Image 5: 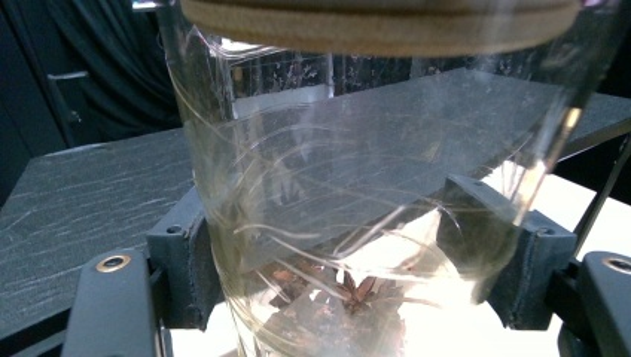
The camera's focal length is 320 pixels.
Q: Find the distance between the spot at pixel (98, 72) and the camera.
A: 1734 mm
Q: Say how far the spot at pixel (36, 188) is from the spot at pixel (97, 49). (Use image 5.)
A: 1929 mm
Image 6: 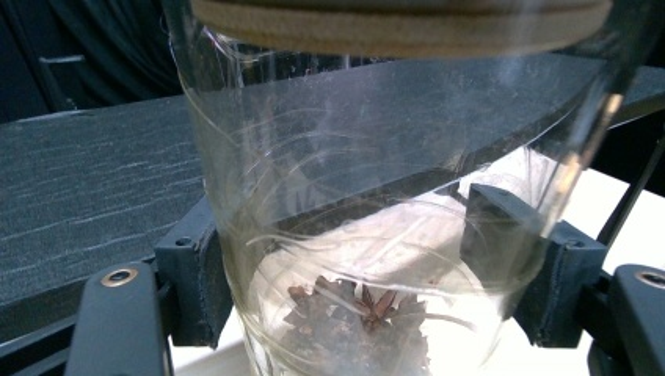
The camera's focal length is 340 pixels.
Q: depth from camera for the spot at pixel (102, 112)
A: 251 mm
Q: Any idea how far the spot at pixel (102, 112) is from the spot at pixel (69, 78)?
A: 1322 mm
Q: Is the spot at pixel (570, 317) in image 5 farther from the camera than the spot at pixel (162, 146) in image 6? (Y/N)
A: N
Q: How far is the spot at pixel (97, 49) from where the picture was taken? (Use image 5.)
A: 1716 mm
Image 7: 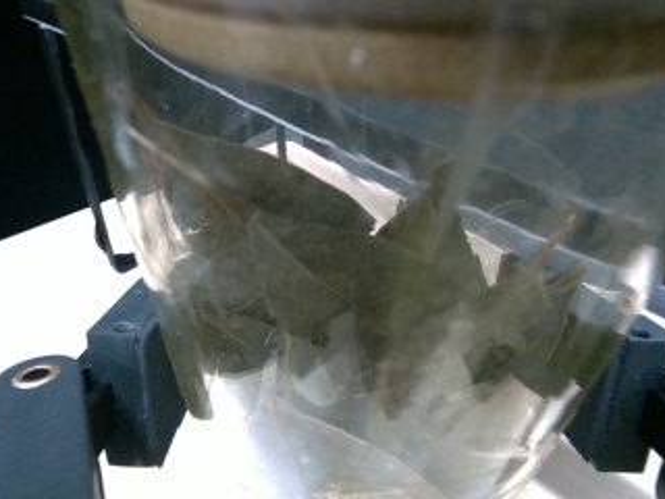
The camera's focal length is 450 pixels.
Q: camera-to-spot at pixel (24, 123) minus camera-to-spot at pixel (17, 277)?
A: 619 mm
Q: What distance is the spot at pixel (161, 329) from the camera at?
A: 73 mm
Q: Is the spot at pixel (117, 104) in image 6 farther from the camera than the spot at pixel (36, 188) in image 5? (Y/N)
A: Y
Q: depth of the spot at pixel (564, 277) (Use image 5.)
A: 70 mm
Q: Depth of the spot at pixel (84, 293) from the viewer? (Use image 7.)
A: 371 mm
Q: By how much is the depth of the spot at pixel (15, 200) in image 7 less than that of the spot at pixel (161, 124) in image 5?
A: 968 mm
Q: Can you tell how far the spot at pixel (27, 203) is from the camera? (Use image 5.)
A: 197 mm
